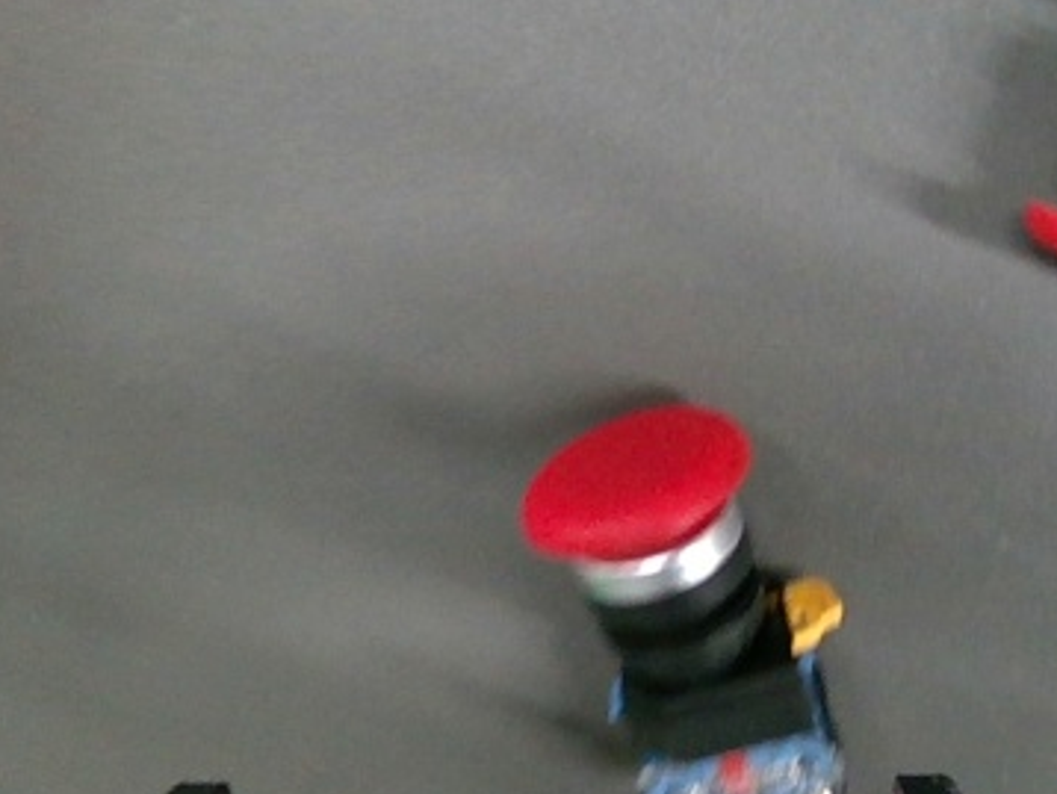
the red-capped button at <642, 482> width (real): 37 millimetres.
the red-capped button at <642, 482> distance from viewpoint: 179 millimetres.
